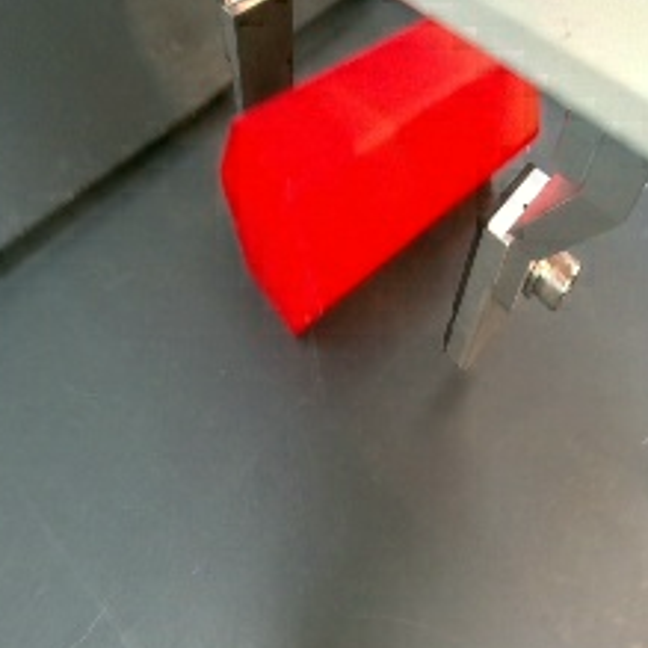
Query: closer to camera: pixel (1,75) or pixel (312,267)?
Result: Pixel (312,267).
Query: Say the depth of pixel (193,584).
Result: Approx. 0.110 m.
Query: Now determine: pixel (359,193) or pixel (611,164), which is farther from the camera?
Result: Pixel (359,193).
Query: distance camera pixel (252,439)
Result: Approx. 0.129 m.
Query: Tell me the distance between pixel (252,439) and pixel (193,584).
Result: Approx. 0.031 m.
Query: distance camera pixel (250,531)
Result: Approx. 0.117 m.
Query: Please compute the straight-line distance between pixel (250,531) and pixel (312,267).
Result: Approx. 0.052 m.
Query: how far apart pixel (359,193) and pixel (1,75)
Result: Approx. 0.120 m.
